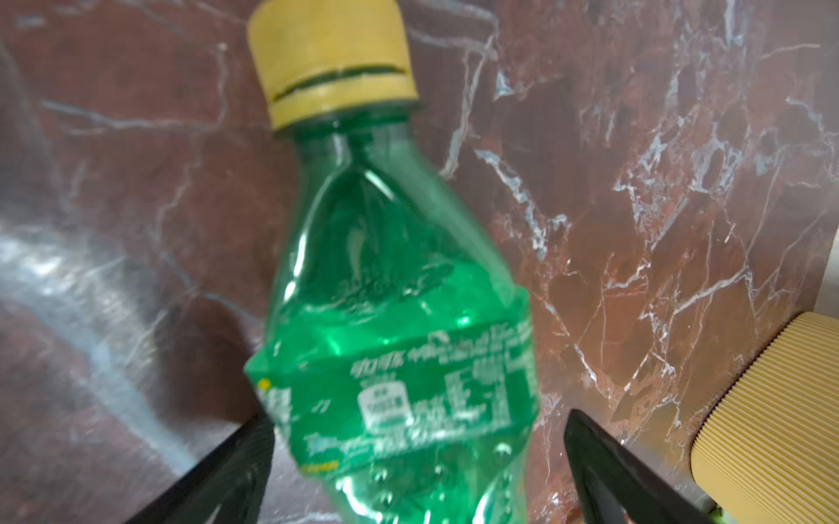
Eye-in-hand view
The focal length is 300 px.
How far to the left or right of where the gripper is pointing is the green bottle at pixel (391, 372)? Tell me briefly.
0.5 centimeters to the left, roughly.
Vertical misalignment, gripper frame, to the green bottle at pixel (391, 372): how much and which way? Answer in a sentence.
That's 3.7 centimeters up, gripper frame.
